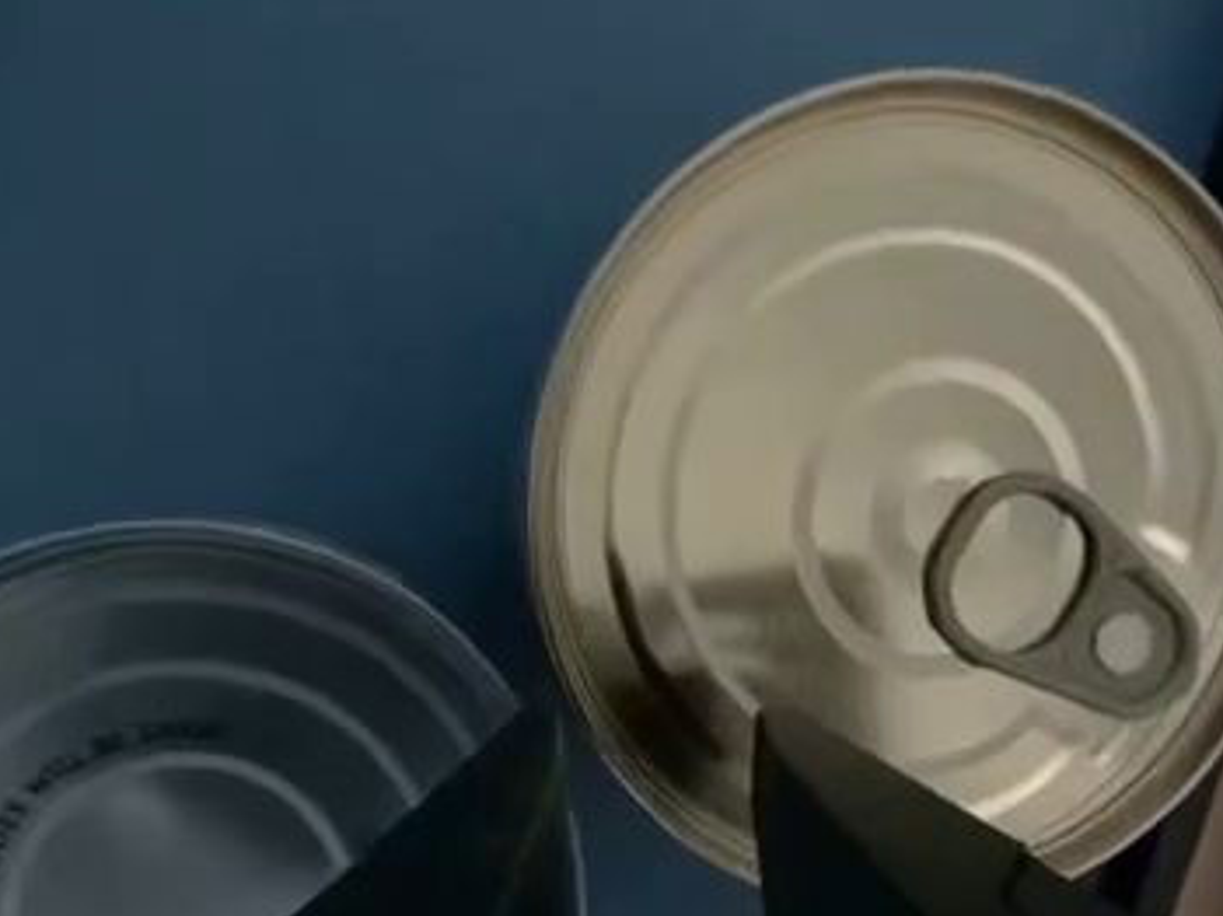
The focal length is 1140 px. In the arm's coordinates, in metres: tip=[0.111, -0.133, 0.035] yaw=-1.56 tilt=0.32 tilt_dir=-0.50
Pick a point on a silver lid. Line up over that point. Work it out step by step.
Silver lid: at (927, 298)
Where the gripper would land: (641, 722)
Error right in the image ~ 0.030 m
Error up in the image ~ 0.045 m
Image right, in the arm's axes = (cos(yaw), sin(yaw)) = (cos(-1.56), sin(-1.56)) = (0.011, -1.000)
Image up, in the arm's axes = (-sin(yaw), cos(yaw)) = (1.000, 0.011)
Move = error right * image right + error up * image up = 0.030 * (0.011, -1.000) + 0.045 * (1.000, 0.011) = (0.045, -0.030) m
Target = tip + move = (0.111, -0.133) + (0.045, -0.030) = (0.156, -0.163) m
Distance to move = sqrt(0.045**2 + (-0.030)**2) = 0.054 m
Lined up before the move (within 0.02 m)? 0.054 >= 0.02, so no
